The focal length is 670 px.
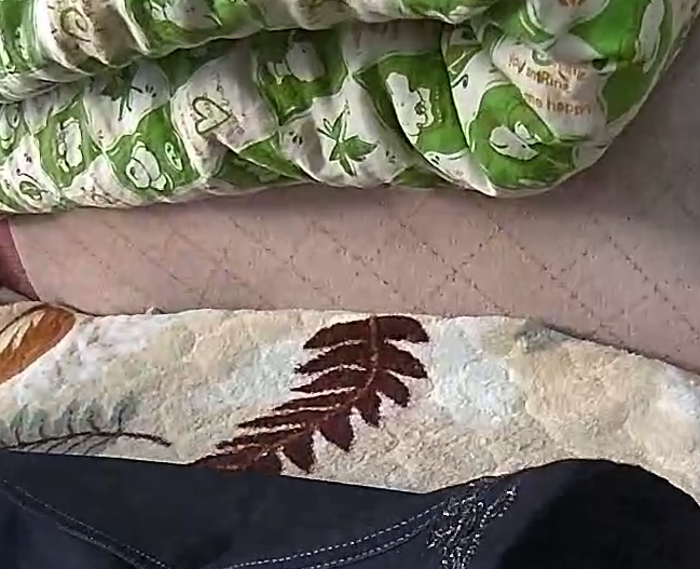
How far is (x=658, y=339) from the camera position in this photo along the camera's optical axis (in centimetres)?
28.3

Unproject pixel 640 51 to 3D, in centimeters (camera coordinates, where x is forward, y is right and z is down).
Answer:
(14.6, 6.6, -6.1)

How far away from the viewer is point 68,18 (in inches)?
7.91

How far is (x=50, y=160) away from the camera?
310 mm

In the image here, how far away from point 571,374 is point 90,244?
31.1 centimetres

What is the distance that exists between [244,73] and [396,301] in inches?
5.67

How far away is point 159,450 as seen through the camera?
1.026 ft

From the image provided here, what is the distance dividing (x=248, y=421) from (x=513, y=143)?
18.8 cm

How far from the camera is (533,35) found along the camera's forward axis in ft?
0.485

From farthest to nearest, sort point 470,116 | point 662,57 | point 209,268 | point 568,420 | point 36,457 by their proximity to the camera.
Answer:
point 209,268
point 36,457
point 568,420
point 470,116
point 662,57

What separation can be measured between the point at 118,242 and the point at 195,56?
0.592 feet

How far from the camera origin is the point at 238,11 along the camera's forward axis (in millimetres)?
185

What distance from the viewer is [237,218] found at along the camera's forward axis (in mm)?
357

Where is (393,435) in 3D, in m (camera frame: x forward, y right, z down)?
(0.284, 0.019, 0.066)

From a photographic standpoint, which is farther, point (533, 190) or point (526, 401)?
point (526, 401)

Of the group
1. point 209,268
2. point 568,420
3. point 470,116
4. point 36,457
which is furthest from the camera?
point 209,268

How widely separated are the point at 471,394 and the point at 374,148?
4.71 inches

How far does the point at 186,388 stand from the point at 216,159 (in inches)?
5.19

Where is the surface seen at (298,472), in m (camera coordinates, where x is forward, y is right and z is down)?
(0.278, -0.023, 0.080)

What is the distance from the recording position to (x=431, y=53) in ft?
0.708

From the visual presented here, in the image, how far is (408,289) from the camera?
0.332m

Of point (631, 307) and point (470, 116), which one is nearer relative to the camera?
point (470, 116)

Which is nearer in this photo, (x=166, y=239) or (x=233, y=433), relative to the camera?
(x=233, y=433)
